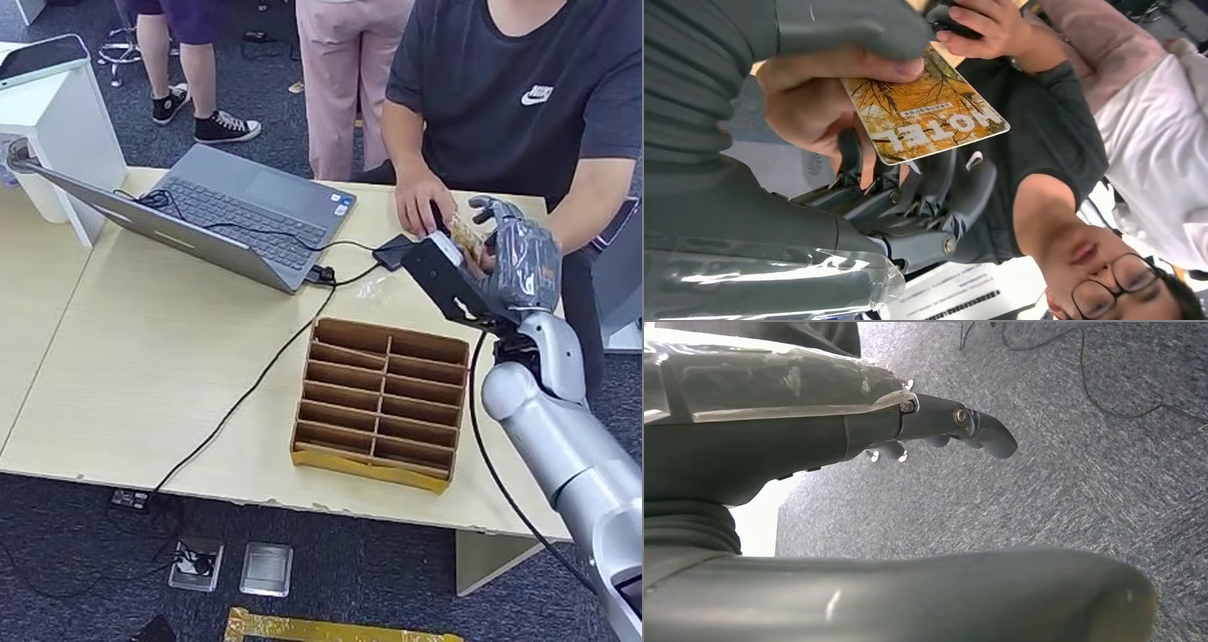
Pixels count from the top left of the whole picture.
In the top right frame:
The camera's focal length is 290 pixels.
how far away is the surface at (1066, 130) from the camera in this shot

0.546m

